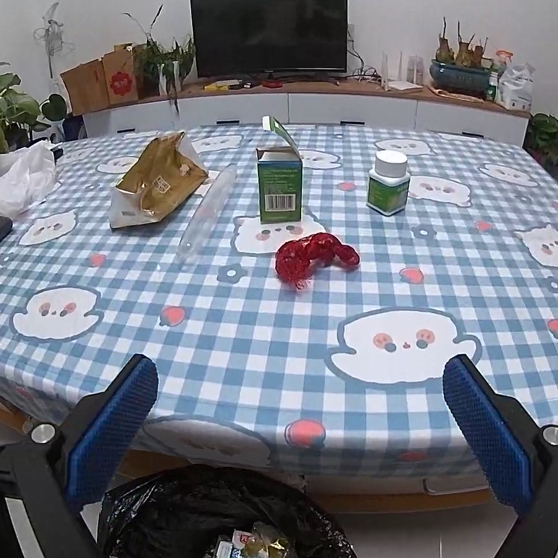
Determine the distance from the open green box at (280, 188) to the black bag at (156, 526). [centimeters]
I get 45.4 centimeters.

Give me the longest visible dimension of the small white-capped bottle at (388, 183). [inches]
It comes to about 3.1 inches.

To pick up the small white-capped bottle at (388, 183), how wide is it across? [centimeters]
Best guess: 4.9 centimeters.

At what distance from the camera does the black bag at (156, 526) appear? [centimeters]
Around 33.4 centimeters.

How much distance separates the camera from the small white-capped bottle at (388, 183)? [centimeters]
The camera is 39.0 centimeters from the small white-capped bottle at (388, 183).

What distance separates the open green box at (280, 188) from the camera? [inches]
Depth: 14.9 inches.

